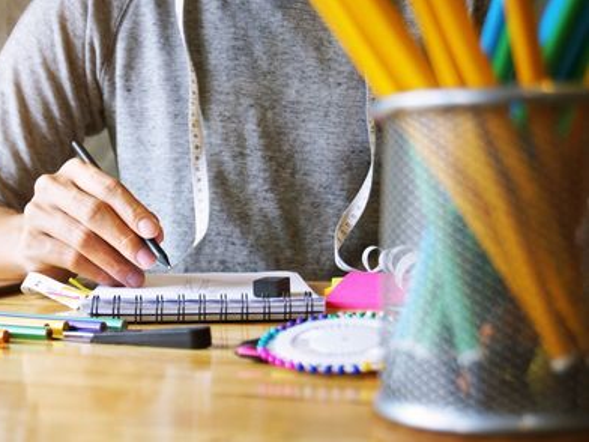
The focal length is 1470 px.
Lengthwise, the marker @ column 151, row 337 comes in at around 9.9 cm.
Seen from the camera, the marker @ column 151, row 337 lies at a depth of 99.7 cm.
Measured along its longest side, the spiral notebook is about 17.8 cm.
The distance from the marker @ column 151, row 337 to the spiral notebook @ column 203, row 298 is 11.4 cm.
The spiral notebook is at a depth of 110.4 cm.
